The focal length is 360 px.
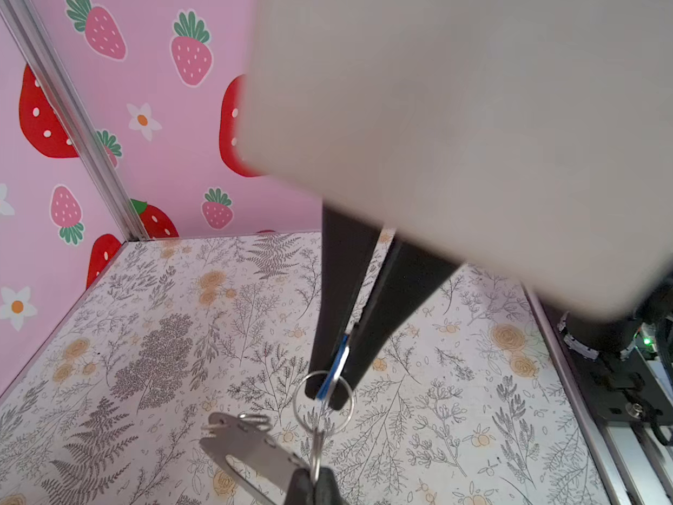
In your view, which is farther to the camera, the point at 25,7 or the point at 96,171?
the point at 96,171

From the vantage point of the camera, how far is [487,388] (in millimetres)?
408

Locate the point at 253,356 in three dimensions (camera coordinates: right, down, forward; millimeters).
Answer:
(-113, 133, 476)

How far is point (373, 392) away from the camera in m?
0.42

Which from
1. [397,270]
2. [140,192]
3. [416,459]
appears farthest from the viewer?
[140,192]

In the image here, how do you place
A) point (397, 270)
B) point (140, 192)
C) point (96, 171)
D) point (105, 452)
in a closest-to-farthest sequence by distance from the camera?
1. point (397, 270)
2. point (105, 452)
3. point (96, 171)
4. point (140, 192)

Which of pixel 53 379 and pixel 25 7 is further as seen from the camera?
pixel 25 7

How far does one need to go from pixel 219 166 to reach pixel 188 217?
0.15 metres

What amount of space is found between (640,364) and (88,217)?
2.850 ft

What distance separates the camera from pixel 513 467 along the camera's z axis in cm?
34.5

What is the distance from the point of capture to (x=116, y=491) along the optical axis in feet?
1.17

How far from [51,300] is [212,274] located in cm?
27.2

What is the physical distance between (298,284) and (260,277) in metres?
0.07

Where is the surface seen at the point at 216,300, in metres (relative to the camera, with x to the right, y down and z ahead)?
(-0.195, 0.073, 0.569)

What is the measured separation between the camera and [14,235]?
0.53 metres

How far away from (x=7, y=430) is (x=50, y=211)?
33.6cm

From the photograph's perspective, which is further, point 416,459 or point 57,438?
point 57,438

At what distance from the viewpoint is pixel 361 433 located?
0.38 meters

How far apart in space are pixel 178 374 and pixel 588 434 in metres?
0.47

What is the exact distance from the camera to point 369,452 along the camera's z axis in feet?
1.20

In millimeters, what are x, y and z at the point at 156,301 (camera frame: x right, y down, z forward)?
(-301, 78, 582)

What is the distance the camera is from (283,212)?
73.7 cm

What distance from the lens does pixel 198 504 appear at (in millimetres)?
341
